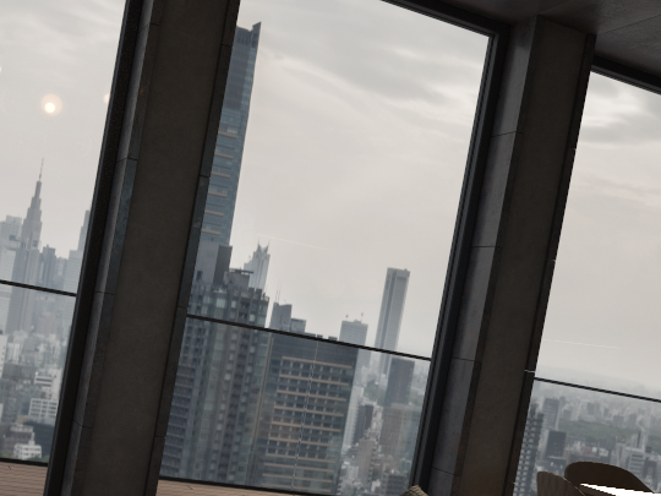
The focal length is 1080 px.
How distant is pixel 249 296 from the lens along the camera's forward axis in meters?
5.41

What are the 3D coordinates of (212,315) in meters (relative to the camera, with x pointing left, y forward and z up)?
(0.58, 5.34, -0.33)

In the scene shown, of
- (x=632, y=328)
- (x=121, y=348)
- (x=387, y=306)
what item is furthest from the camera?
(x=632, y=328)

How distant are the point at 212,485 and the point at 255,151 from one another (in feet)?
5.46

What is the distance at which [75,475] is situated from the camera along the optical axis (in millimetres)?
4780

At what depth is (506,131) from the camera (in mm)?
5748

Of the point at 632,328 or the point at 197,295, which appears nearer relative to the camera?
the point at 197,295

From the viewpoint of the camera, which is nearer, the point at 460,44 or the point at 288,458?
the point at 288,458

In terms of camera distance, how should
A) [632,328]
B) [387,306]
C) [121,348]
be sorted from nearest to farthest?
[121,348]
[387,306]
[632,328]

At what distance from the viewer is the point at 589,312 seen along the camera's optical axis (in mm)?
6167

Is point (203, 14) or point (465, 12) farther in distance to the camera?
point (465, 12)

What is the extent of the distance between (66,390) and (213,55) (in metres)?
1.67

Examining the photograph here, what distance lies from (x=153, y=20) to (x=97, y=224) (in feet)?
3.09

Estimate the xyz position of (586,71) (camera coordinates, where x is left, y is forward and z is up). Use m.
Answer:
(-1.35, 5.82, 0.92)

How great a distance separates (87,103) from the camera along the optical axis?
5.15 metres

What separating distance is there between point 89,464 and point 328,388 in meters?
1.32

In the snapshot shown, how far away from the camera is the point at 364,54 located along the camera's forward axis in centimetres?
567

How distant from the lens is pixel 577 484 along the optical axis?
478cm

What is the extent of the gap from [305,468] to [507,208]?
1699 mm

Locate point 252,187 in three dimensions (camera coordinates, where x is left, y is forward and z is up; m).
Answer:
(0.38, 5.43, 0.29)

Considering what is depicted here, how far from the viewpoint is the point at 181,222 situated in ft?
16.5

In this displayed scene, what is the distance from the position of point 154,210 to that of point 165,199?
72 millimetres

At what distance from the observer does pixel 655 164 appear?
635cm
